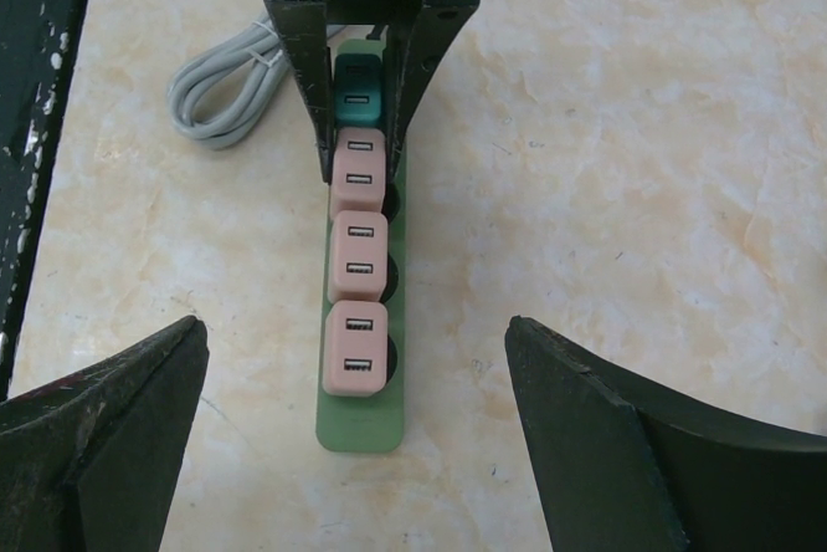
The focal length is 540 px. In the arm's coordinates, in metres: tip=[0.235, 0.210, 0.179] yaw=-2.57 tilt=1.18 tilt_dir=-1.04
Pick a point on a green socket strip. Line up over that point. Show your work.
Green socket strip: pixel (357, 422)
Going straight down, the gripper lands at: (342, 366)
Gap right in the image ≈ 0.013 m
Gap up in the image ≈ -0.023 m
Image right, in the arm's axes = (cos(yaw), sin(yaw)) = (cos(-2.57), sin(-2.57)) = (-0.841, -0.541)
Image up, in the arm's axes = (-sin(yaw), cos(yaw)) = (0.541, -0.841)
Move = gap right · image right + gap up · image up = 0.013 · (-0.841, -0.541) + (-0.023) · (0.541, -0.841) = (-0.023, 0.012) m
Target = tip + move = (0.235, 0.210) + (-0.023, 0.012) = (0.212, 0.222) m
Length of the move = √((-0.023)² + 0.012²) = 0.026 m
Already lined up (within 0.02 m)? 0.026 ≥ 0.02, so no
